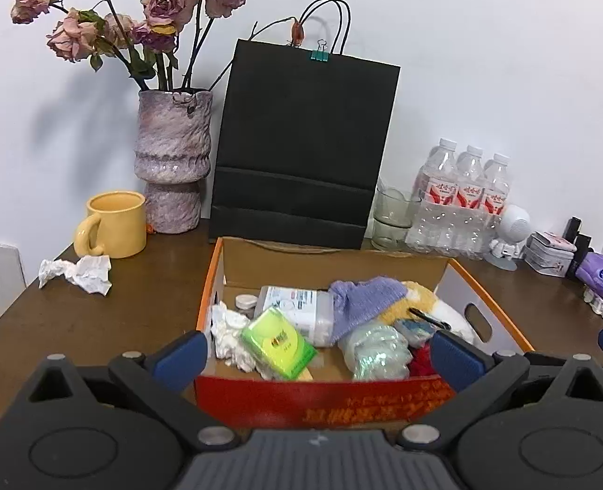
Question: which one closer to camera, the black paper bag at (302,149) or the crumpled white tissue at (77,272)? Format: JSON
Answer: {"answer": "crumpled white tissue"}

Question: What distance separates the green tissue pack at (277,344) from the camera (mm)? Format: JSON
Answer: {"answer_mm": 315}

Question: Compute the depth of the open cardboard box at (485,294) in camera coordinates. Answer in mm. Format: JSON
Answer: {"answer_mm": 400}

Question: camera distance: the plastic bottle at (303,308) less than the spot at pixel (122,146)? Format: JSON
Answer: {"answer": true}

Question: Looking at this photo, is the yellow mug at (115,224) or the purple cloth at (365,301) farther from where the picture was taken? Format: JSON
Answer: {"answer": "yellow mug"}

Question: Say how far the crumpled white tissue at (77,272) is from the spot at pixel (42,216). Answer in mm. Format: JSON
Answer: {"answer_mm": 432}

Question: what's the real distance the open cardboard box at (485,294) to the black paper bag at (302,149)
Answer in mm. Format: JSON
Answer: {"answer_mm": 337}

